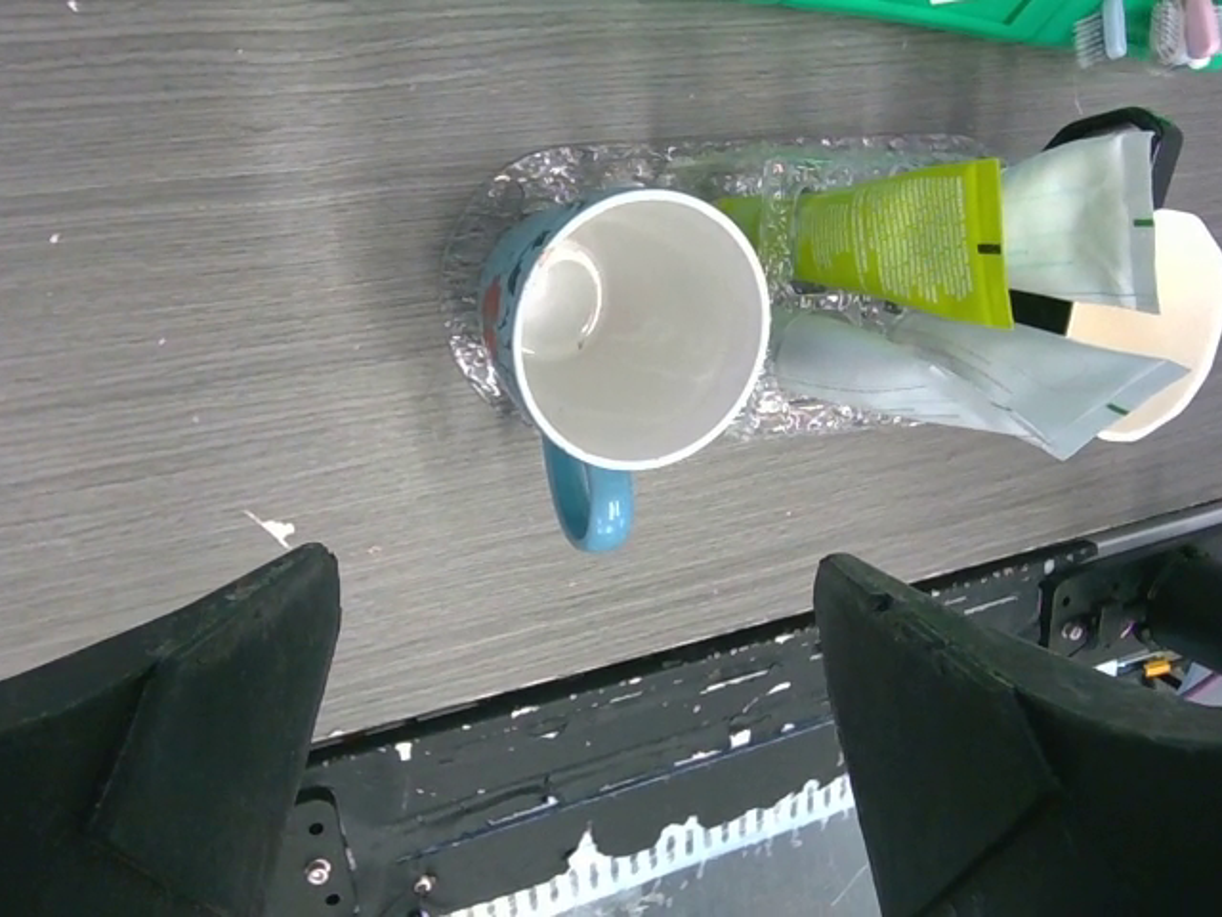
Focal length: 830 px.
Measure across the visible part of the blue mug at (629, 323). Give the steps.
Actual size ≈ 8.3 cm
Edges: (577, 202), (687, 456)
Size in pixels = √((687 - 577)² + (456 - 202)²) = 277 px
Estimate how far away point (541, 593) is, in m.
0.38
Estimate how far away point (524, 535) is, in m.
0.36
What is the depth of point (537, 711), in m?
0.39
